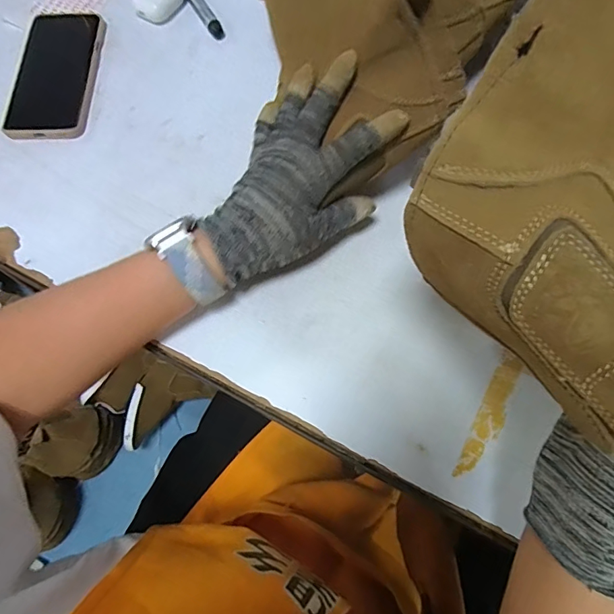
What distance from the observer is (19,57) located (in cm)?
50.7

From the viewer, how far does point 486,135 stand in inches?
7.28

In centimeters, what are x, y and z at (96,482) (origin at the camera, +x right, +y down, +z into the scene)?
(-50.1, 41.7, 110.1)

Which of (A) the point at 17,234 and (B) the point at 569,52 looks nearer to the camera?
(B) the point at 569,52

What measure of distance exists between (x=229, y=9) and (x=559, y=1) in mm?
454

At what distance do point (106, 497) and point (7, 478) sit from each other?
922mm

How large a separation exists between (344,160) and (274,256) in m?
0.088

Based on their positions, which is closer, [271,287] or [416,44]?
[416,44]

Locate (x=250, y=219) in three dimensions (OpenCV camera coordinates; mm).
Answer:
(-42, -65, 346)

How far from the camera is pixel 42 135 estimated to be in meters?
0.466

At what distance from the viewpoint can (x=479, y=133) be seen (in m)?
0.185

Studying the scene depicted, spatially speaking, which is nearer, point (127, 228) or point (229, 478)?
point (127, 228)

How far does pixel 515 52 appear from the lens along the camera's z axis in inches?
7.33

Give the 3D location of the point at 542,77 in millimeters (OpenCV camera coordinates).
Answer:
(94, -92, 183)

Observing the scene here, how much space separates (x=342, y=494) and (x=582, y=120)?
0.401 metres

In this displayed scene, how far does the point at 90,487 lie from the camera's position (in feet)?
3.609

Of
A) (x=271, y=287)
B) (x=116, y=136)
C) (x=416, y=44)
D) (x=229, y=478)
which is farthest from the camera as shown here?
(x=229, y=478)

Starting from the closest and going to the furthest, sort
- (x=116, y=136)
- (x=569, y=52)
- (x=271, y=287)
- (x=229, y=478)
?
1. (x=569, y=52)
2. (x=271, y=287)
3. (x=116, y=136)
4. (x=229, y=478)

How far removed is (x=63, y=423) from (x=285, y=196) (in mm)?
851

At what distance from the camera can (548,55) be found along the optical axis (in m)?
0.182

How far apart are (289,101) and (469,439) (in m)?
0.304

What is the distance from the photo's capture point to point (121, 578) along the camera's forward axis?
26.7cm

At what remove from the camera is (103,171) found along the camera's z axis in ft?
1.494
